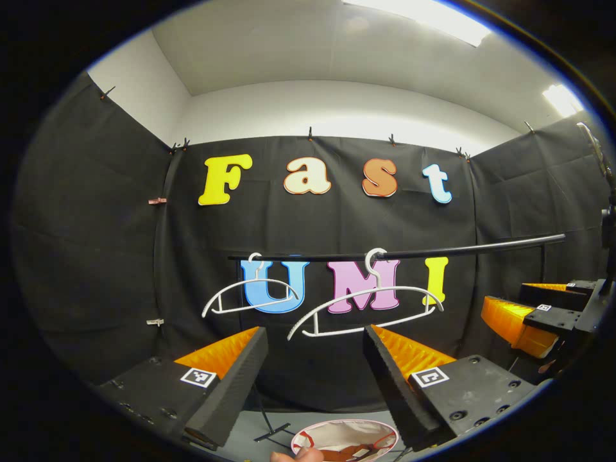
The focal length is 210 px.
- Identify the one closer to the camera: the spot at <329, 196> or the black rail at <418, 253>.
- the black rail at <418, 253>
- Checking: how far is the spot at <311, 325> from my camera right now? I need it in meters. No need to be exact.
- 0.88 m
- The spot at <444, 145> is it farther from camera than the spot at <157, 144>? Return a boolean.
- true
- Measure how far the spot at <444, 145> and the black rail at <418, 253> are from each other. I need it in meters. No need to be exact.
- 1.32 m
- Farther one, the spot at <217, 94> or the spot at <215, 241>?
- the spot at <217, 94>
